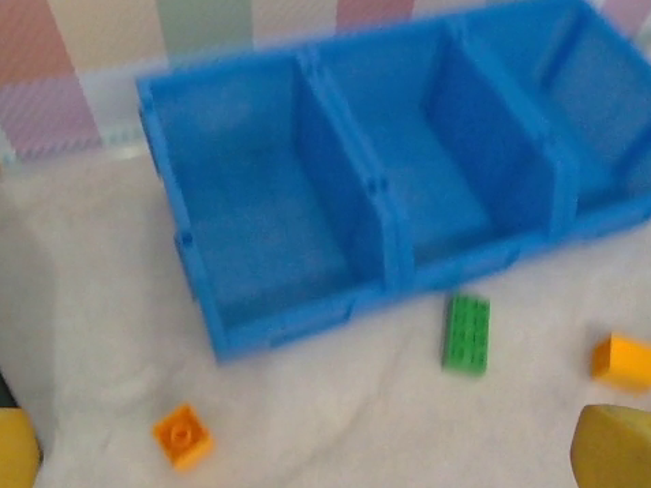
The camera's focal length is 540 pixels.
Which of these two is further from the camera: the point at column 290, row 431, the point at column 75, row 184? the point at column 75, row 184
Which of these two is further from the camera: the point at column 370, row 473, the point at column 407, row 135? the point at column 407, row 135
Which of these two is further from the camera: the point at column 471, row 427, the point at column 15, row 192? the point at column 15, row 192
Is the point at column 356, row 281 at less than 30 centimetres from the camera? Reply YES or NO. NO
Length of the straight line joining the point at column 471, row 427 and the point at column 75, row 184? Report lengths in centimetres. Spell it out. forty-three centimetres
how far between the point at column 356, row 281 and the point at column 370, row 473
Report lengths in centimetres. Spell it out. sixteen centimetres
If you measured straight from the point at column 407, row 135 to the point at column 15, row 192 with a ruler, what would you get? Report lengths in centimetres. Spell it out. forty-one centimetres
